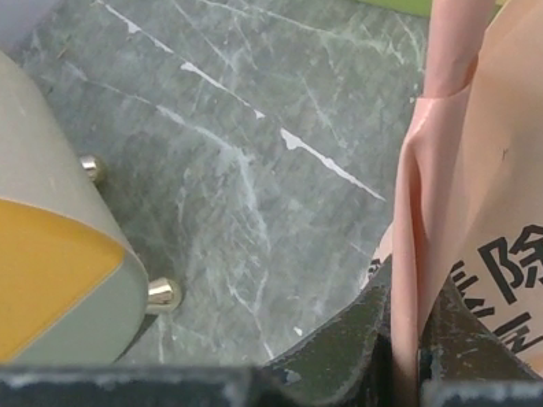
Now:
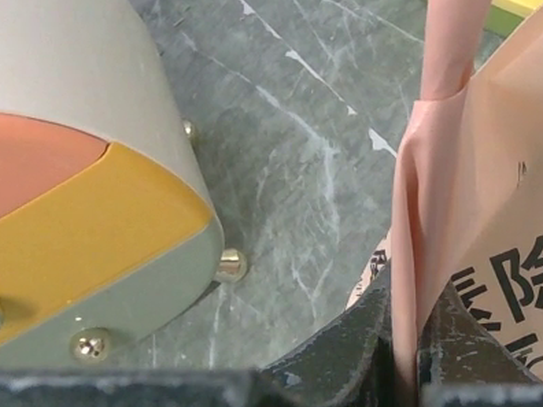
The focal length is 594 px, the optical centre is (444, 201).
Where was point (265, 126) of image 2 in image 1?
[174, 146]
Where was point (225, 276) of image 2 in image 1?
[159, 307]
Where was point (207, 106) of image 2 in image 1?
[110, 136]
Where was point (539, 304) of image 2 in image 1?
moved
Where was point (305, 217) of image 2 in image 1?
[231, 231]
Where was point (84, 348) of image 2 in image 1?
out of view
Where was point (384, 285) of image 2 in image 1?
on the gripper
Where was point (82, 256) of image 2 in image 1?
out of view
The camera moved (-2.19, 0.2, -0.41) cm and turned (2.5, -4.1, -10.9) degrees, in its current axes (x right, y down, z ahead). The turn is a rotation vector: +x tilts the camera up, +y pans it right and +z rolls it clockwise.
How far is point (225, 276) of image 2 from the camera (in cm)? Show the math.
Same point in image 1: (159, 307)
Lens distortion: small
Corrected for the turn = (159, 307) rotated by (-2.5, 4.1, 10.9) degrees = (191, 279)
Disparity in x = 191 - 225 = -34 px
Pixels from centre = 191 - 444 = -253 px
Depth = (focal length * move right - pixels from centre * move ahead) / disparity = (594 * (-2.19) - (-253) * (-0.41)) / (-34) = (-1300.86 - 103.73) / (-34) = -1404.59 / (-34) = 41.3 cm
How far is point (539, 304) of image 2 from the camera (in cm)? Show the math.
Same point in image 1: it moved, so can't triangulate
Estimated depth ≈ 14.8 cm
